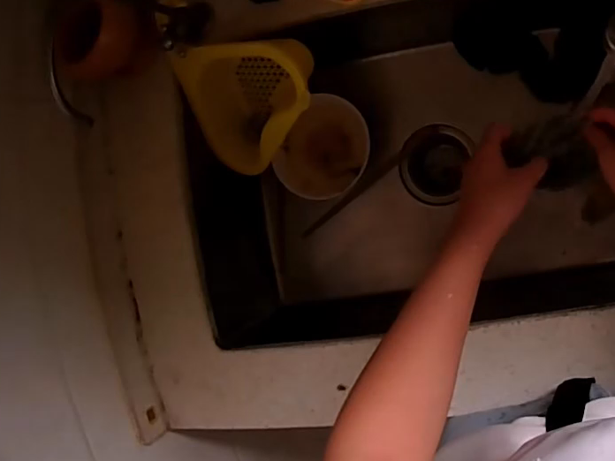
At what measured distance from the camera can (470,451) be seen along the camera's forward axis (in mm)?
402

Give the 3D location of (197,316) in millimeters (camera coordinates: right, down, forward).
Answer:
(-137, 99, 646)

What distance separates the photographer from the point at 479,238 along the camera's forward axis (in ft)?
1.404

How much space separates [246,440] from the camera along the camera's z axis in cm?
94.4

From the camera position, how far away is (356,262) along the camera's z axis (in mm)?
797

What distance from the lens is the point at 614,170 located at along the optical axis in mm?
400

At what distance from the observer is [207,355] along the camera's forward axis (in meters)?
0.648

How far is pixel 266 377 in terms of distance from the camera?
0.621 m

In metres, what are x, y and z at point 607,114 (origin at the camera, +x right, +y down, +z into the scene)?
(0.265, -0.109, 0.429)

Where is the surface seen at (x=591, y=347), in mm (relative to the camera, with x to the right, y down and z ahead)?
(281, 121, 484)

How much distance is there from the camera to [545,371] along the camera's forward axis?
0.504 metres

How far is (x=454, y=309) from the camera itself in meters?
0.398
